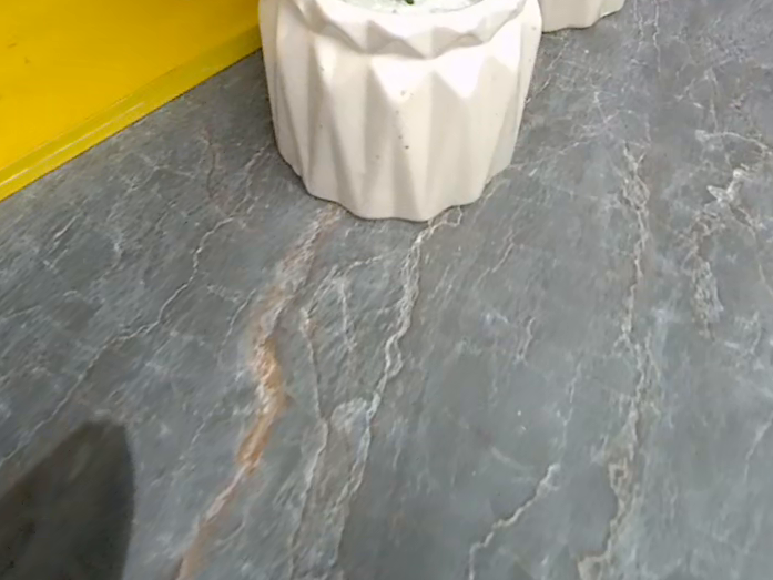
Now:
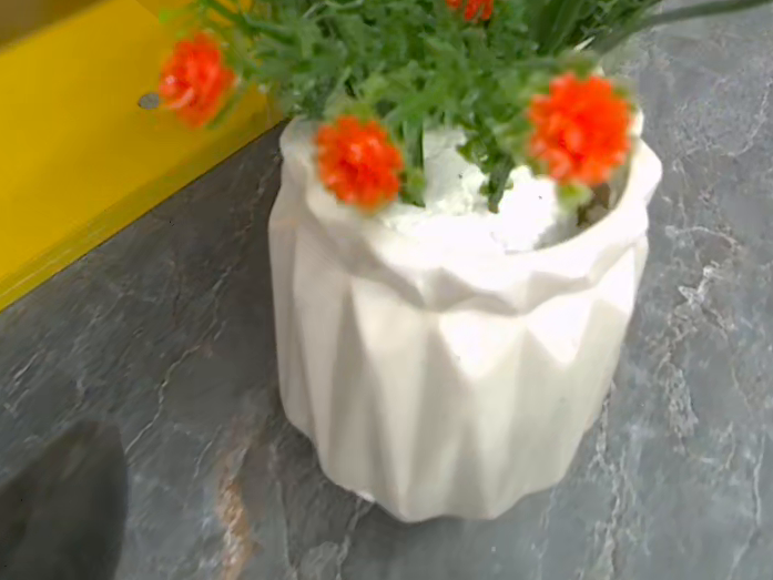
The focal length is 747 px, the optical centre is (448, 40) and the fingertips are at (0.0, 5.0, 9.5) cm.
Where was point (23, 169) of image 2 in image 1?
[62, 46]
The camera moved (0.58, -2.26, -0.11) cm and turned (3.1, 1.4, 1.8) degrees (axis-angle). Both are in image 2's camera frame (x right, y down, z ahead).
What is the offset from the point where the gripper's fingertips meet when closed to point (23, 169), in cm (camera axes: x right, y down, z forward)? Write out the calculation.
Same point in image 1: (62, 46)
Lens distortion: small, but non-square pixels can throw off triangulation
Estimated depth ≈ 27.7 cm
Right of the camera ≈ -15.8 cm
Down from the camera ≈ 4.5 cm
From the fingertips = (right, down, depth) - fingertips = (-15.8, 4.5, 27.7) - (0.0, 5.0, 9.5) = (-15.8, -0.5, 18.2) cm
Between the fingers? no
